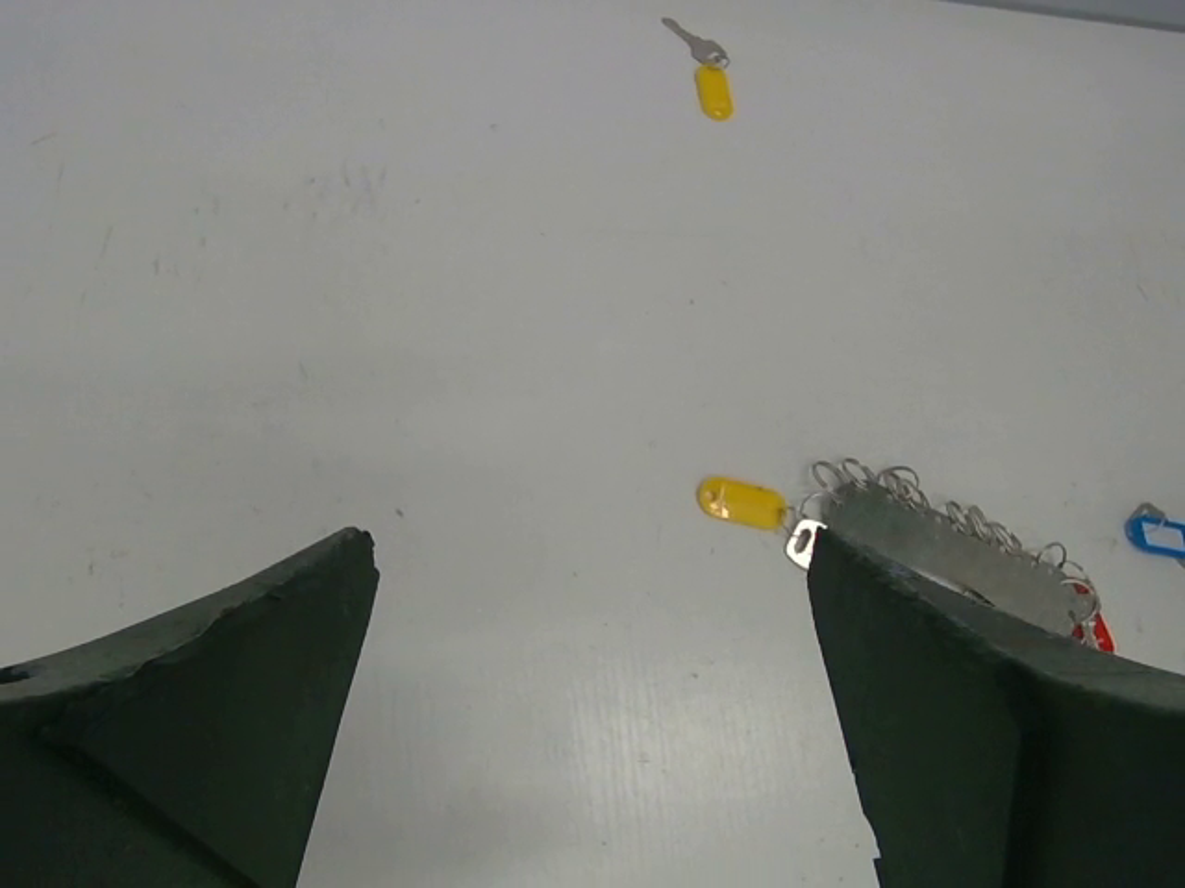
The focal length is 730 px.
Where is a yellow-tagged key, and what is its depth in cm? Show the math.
Position in the image: (730, 500)
Endpoints: (698, 492), (786, 514)
Size in pixels = √((786 − 698)² + (514 − 492)²) = 91 px
Physical size ≈ 5.0 cm
Depth = focal length × physical size ÷ size in pixels = 730 × 5.0 ÷ 91 = 40.1 cm
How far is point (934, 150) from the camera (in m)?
0.53
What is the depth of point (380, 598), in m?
0.33
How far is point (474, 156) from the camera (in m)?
0.44
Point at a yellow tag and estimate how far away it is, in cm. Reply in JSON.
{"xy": [713, 91], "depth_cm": 50.3}
